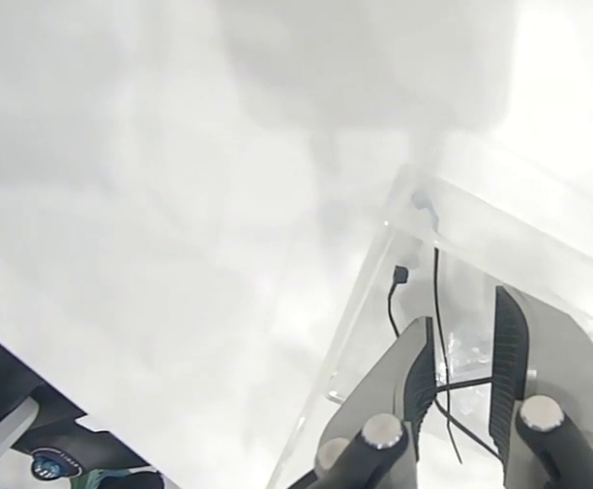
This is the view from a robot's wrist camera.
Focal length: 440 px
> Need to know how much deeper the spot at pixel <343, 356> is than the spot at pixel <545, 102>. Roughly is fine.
5 cm
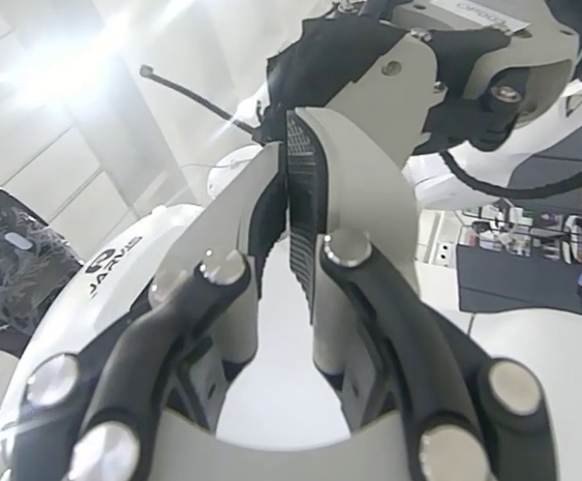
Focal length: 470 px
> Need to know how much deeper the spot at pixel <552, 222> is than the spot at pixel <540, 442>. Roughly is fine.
441 cm
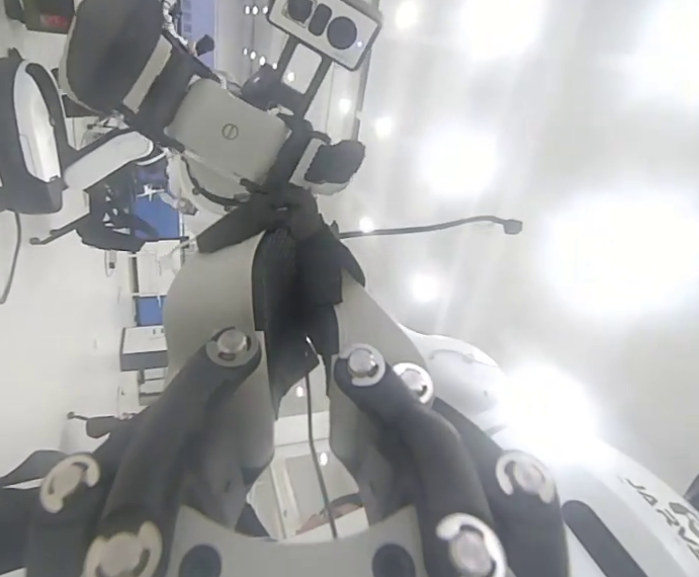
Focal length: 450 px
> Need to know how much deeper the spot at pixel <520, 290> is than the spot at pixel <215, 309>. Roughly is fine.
466 cm
